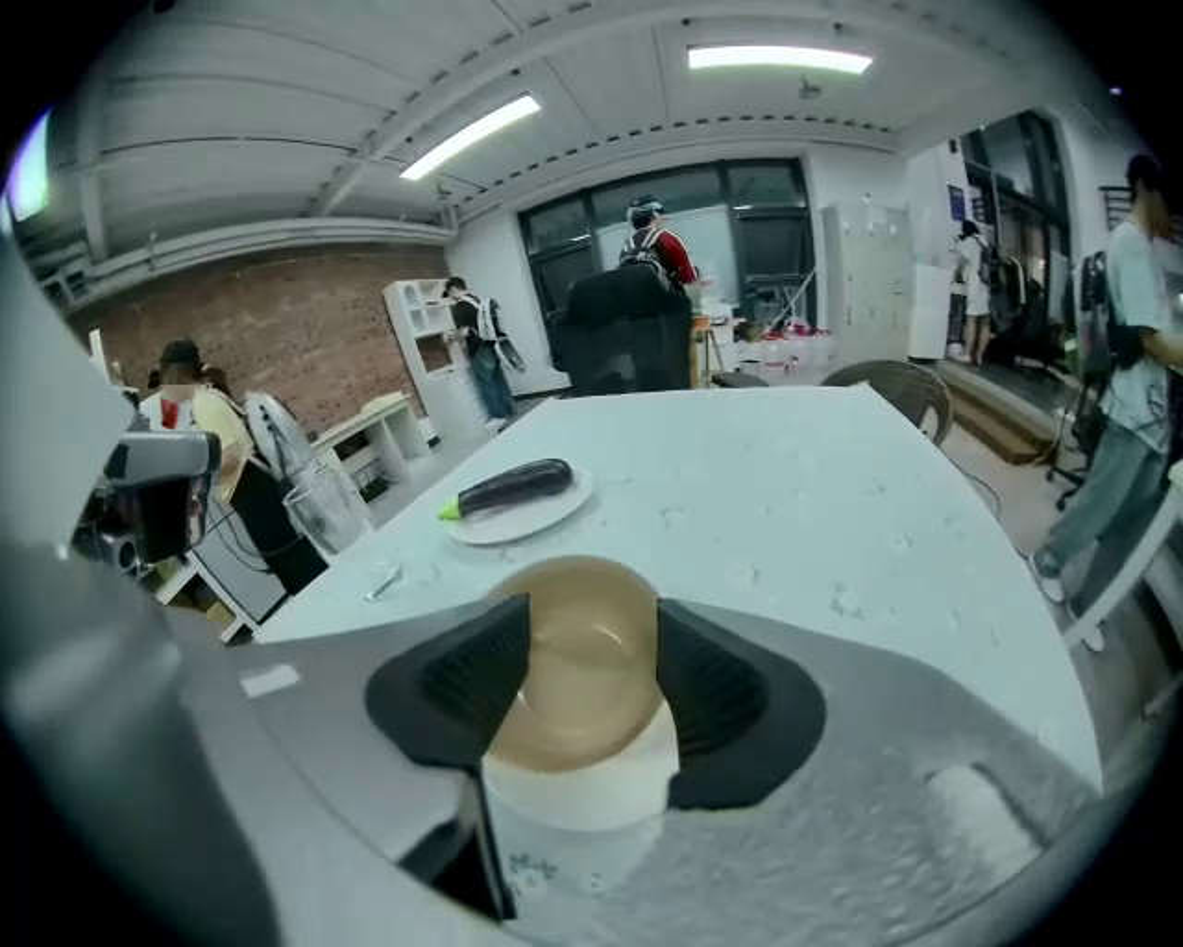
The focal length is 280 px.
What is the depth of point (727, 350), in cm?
266.9
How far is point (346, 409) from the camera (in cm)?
218.6
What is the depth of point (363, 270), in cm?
212.3
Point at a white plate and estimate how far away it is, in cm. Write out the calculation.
Location: (503, 524)
Endpoints: (459, 540), (592, 485)
Size in pixels = sqrt((592 - 459)**2 + (540 - 485)**2) = 144 px
True size ~ 15.4 cm
Distance = focal length * true size / size in pixels = 280 * 15.4 / 144 = 29.9 cm
